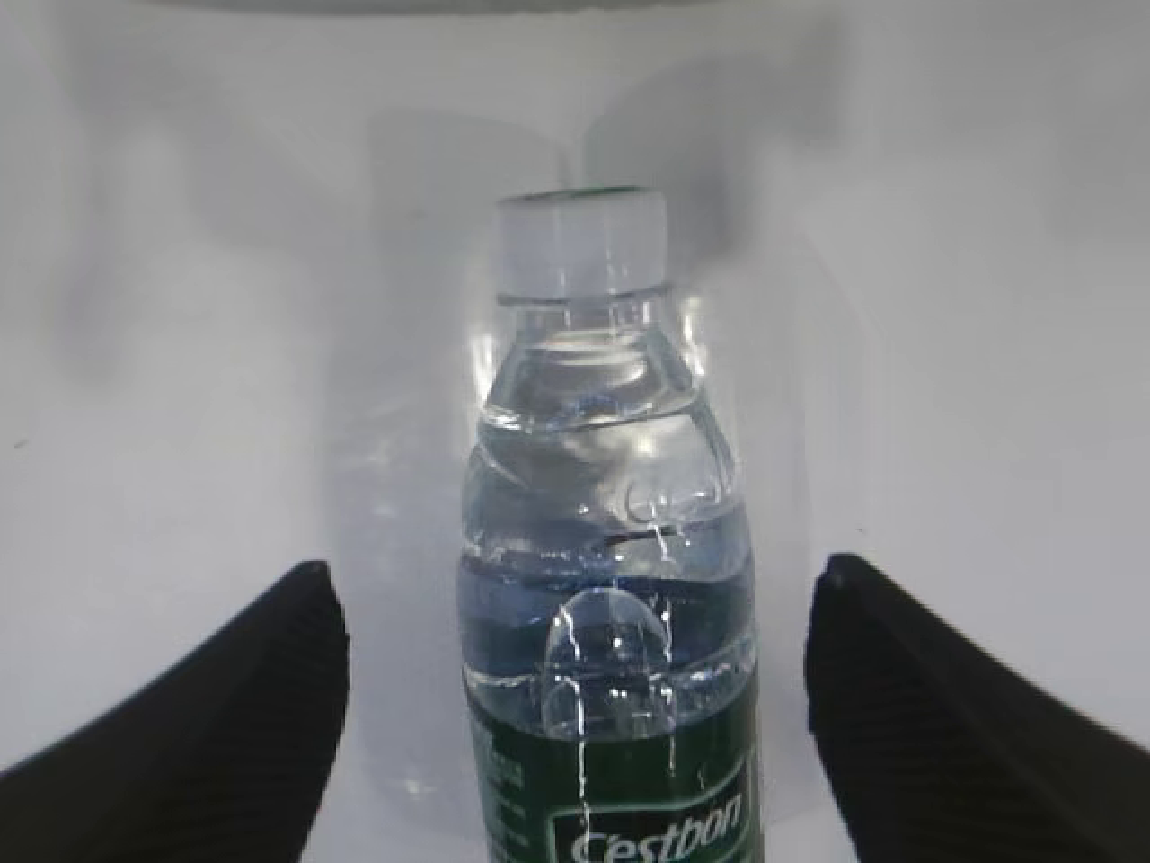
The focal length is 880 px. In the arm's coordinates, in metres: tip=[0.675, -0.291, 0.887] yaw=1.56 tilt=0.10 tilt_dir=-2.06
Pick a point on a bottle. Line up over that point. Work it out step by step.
Bottle: at (611, 594)
Where the gripper would land: (583, 472)
Gap right in the picture ≈ 0.005 m
Gap up in the picture ≈ -0.021 m
Picture right, in the arm's axes = (cos(yaw), sin(yaw)) = (cos(1.56), sin(1.56)) = (0.011, 1.000)
Picture up, in the arm's axes = (-sin(yaw), cos(yaw)) = (-1.000, 0.011)
Move = gap right · picture right + gap up · picture up = 0.005 · (0.011, 1.000) + (-0.021) · (-1.000, 0.011) = (0.021, 0.005) m
Goal = tip + move = (0.675, -0.291) + (0.021, 0.005) = (0.696, -0.286) m
Distance to move = √(0.021² + 0.005²) = 0.022 m
Lined up already (within 0.02 m)? 0.022 ≥ 0.02, so no
